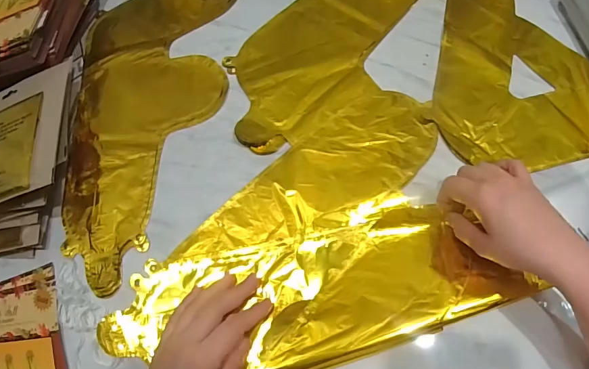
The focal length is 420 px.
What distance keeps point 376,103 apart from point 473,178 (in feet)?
0.51

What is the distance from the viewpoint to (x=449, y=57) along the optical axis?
48.8cm

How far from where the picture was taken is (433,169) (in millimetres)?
426

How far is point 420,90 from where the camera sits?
46.7cm

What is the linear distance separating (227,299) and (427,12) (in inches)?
17.40

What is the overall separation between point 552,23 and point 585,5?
0.06 meters

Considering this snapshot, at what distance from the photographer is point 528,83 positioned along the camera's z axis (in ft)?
1.54

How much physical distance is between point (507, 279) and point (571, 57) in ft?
1.21

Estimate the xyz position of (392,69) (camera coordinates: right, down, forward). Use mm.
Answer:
(113, -140, 482)

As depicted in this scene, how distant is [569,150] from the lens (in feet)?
1.41

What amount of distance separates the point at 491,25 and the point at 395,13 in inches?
5.69

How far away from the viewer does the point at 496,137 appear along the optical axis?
43.9 cm

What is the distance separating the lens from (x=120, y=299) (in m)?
0.38

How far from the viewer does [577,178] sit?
412mm

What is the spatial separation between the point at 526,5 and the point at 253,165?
19.22 inches

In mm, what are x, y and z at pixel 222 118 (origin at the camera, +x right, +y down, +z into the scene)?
(-82, -73, 455)

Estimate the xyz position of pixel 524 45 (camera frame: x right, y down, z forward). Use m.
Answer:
(0.314, -0.210, 0.507)

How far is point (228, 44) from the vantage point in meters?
0.50
